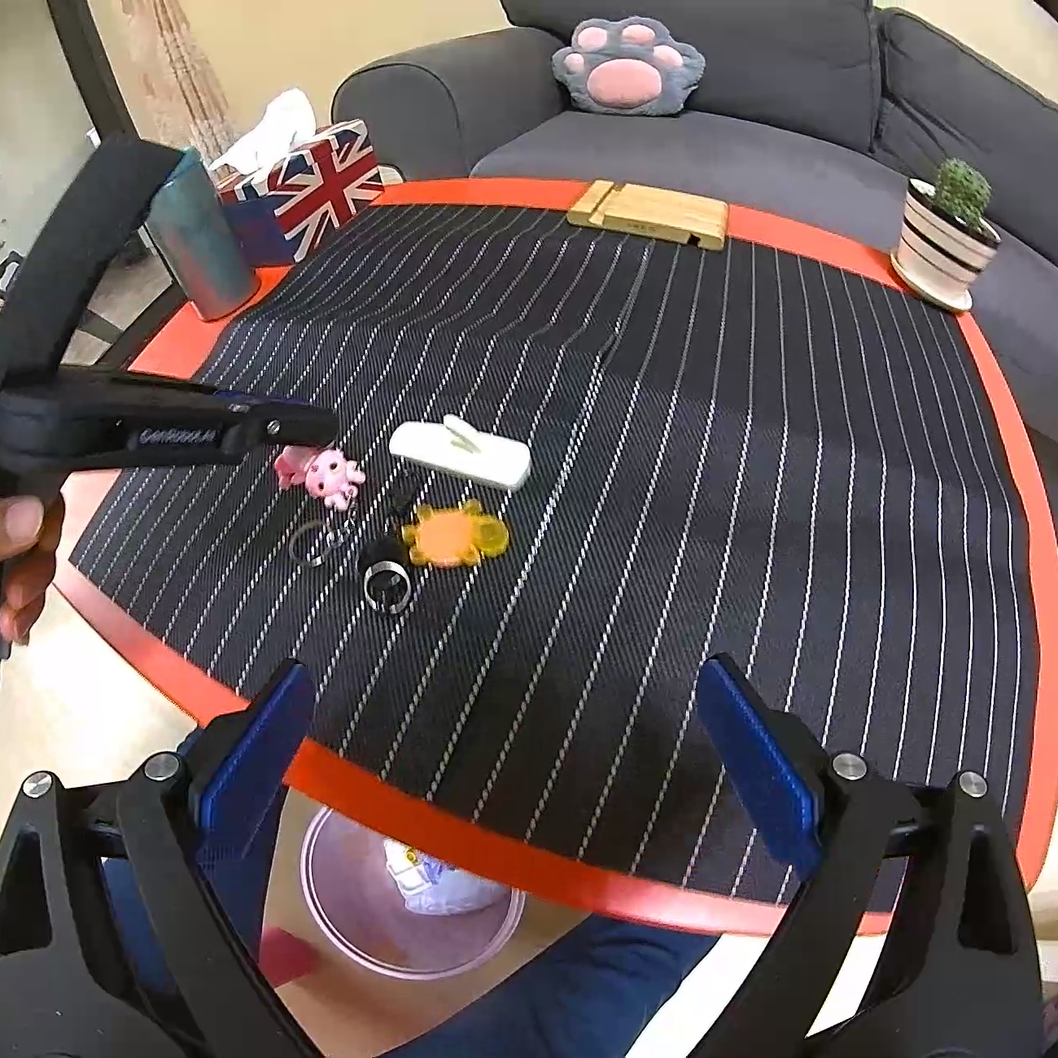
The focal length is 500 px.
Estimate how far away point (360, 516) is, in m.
0.23
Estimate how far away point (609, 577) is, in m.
0.20
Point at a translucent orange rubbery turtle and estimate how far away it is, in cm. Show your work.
Location: (445, 538)
Edges: (404, 540), (506, 527)
Size in pixels = √((506 - 404)² + (540 - 527)²) = 103 px
True size ≈ 4.5 cm
Distance = focal length · true size / size in pixels = 500 · 4.5 / 103 = 21.8 cm
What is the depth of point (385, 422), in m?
0.26
